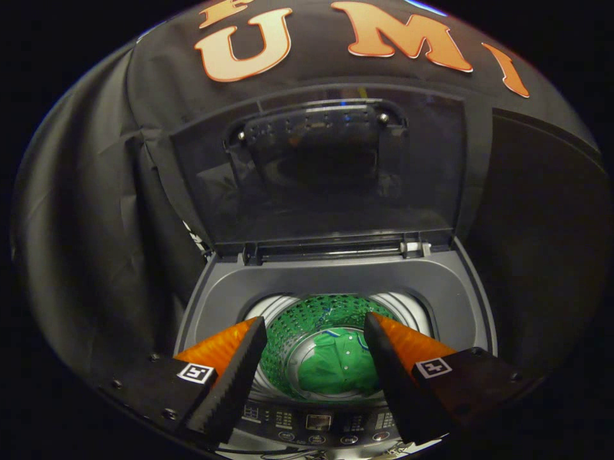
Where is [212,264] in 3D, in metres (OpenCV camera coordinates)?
(-0.129, 0.052, 0.262)

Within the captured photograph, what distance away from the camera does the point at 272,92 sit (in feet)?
1.458

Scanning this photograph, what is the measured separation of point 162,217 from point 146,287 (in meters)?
0.312

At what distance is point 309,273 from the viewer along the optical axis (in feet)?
0.816

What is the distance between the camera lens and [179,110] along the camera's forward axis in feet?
1.611

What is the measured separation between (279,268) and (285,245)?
35 millimetres

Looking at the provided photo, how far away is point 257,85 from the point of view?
0.431m

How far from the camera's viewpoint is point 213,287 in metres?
0.231

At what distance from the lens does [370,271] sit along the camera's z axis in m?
0.241

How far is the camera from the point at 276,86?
0.429 m

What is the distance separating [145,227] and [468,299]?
0.875 meters

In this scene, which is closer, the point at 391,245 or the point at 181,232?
the point at 391,245

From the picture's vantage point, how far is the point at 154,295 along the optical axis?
25.26 inches

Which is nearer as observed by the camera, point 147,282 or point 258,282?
point 258,282

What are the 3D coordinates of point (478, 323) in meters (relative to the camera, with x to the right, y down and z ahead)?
(0.186, 0.114, 0.146)

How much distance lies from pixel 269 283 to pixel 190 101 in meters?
0.690

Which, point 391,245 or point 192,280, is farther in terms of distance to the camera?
point 192,280
